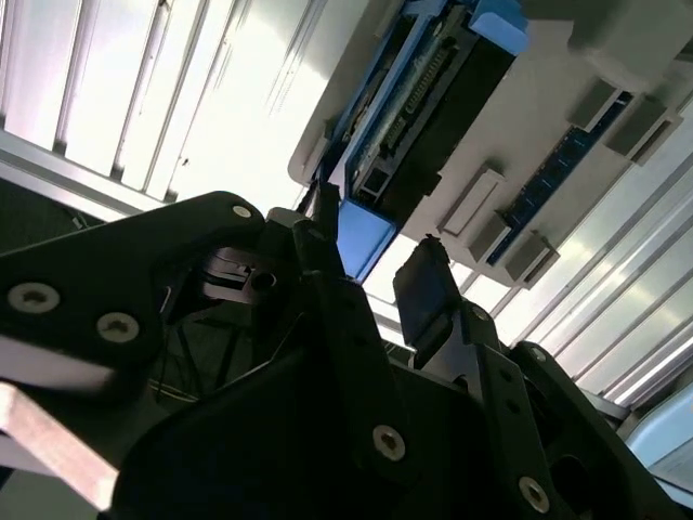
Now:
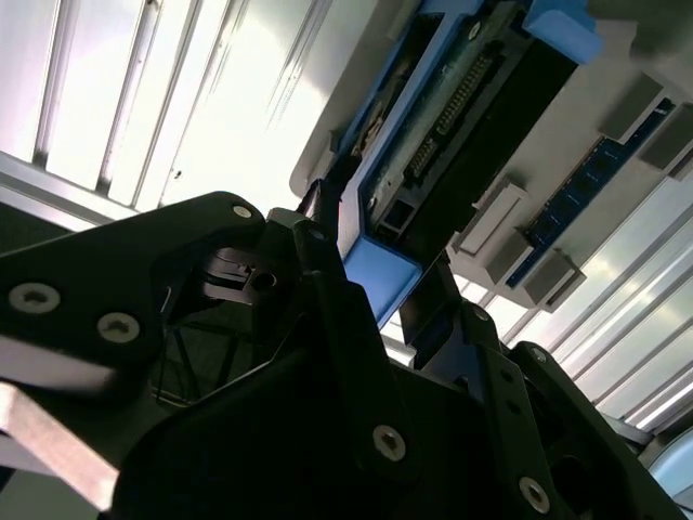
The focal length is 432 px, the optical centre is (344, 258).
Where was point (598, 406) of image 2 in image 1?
[578, 383]
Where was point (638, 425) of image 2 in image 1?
[616, 400]
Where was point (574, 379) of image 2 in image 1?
[554, 356]
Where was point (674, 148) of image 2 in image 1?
[635, 136]
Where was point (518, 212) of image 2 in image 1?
[496, 196]
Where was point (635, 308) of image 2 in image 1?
[609, 287]
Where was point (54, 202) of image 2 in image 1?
[72, 186]
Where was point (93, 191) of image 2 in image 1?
[108, 177]
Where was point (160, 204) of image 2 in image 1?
[168, 190]
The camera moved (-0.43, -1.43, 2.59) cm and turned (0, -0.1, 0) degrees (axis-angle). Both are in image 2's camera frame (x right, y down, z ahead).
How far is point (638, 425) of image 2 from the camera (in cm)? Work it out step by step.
Same point in image 1: (616, 400)
Lens distortion: small
With the camera's turn undone = (616, 400) rotated by (0, 0.1, 0) degrees = (617, 400)
Shift in y = 400 - 425 = -25 px
Pixels from centre = 400 - 258 = 142 px
Depth = (focal length × move down - pixels from centre × move ahead) / shift = (432 × (-1.43) - 142 × 2.59) / (-25) = (-617.76 - 367.78) / (-25) = -985.54 / (-25) = 39.4 cm
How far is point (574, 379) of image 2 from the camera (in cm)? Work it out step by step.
Same point in image 1: (554, 356)
Lens distortion: small
With the camera's turn undone = (554, 356) rotated by (0, 0.1, 0) degrees = (555, 356)
Shift in y = 356 - 379 = -23 px
Pixels from centre = 356 - 258 = 98 px
Depth = (focal length × move down - pixels from centre × move ahead) / shift = (432 × (-1.43) - 98 × 2.59) / (-23) = (-617.76 - 253.82) / (-23) = -871.58 / (-23) = 37.9 cm
